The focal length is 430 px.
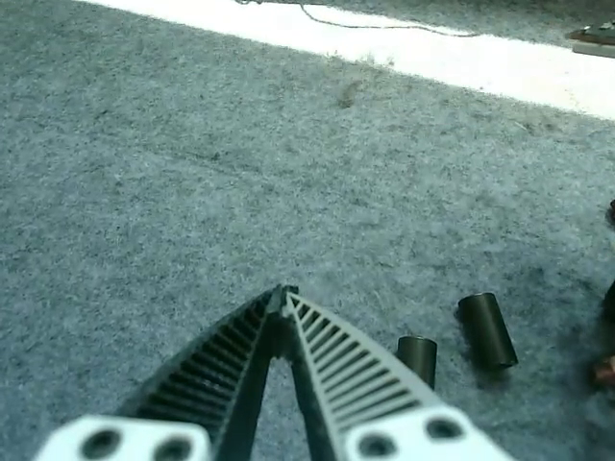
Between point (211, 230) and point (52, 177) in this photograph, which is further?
point (52, 177)

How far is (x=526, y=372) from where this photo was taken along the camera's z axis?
8.12 inches

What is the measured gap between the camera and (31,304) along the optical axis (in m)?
0.227

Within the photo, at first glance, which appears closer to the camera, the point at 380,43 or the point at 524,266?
the point at 524,266

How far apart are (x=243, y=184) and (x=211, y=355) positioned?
174 millimetres

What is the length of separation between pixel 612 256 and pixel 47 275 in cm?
30.5

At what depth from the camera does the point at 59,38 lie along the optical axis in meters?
0.331

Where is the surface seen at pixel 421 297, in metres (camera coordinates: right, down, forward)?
(0.059, 0.035, 0.225)

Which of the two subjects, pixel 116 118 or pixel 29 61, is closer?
pixel 116 118

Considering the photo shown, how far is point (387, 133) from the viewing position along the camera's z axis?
0.277 metres

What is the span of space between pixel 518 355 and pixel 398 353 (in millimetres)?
60

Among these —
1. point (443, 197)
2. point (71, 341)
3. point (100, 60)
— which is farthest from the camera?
point (100, 60)

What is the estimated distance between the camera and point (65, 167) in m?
0.270

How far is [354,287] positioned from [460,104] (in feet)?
0.492

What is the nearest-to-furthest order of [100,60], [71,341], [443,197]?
[71,341], [443,197], [100,60]

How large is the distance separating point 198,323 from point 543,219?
0.646 feet

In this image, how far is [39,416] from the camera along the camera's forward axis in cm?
20.1

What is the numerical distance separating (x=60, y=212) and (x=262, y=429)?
0.558ft

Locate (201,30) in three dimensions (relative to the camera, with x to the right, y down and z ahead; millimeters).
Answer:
(-81, -151, 330)

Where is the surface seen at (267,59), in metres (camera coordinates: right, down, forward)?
(-0.029, -0.122, 0.313)

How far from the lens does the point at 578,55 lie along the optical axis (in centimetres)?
30.8

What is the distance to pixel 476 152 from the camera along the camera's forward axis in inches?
10.58

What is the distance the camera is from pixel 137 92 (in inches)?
11.81
